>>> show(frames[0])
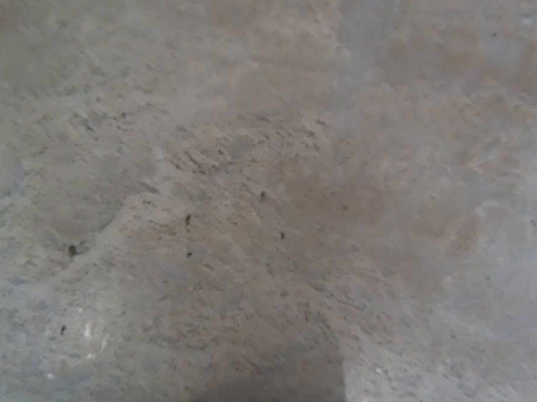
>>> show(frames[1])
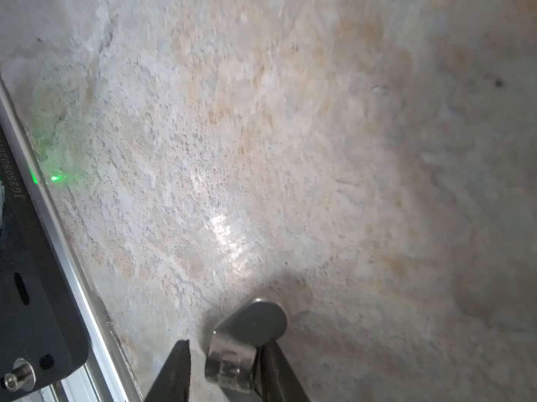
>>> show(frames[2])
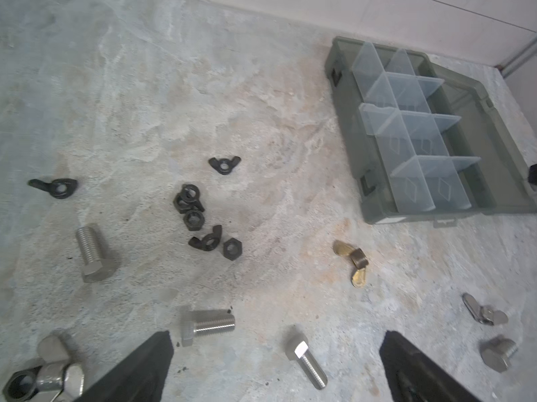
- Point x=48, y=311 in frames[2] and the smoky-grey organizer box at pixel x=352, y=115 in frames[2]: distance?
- About 40.4 cm
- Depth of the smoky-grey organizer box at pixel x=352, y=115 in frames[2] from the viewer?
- About 33.3 cm
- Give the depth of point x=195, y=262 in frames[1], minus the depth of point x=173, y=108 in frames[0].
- 2.2 cm
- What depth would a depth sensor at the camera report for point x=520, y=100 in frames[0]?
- About 8.5 cm
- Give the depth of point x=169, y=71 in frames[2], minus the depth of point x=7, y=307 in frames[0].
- 24.7 cm
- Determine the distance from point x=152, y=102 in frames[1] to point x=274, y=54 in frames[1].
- About 5.3 cm
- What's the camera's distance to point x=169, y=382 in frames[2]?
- About 20.1 cm
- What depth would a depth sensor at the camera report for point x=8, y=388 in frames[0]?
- About 9.1 cm
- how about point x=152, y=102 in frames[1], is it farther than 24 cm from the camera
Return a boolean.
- False
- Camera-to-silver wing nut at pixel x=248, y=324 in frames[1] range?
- About 8.9 cm
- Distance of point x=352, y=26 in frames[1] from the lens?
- About 9.0 cm
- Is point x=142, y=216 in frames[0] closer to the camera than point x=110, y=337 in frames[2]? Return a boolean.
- True
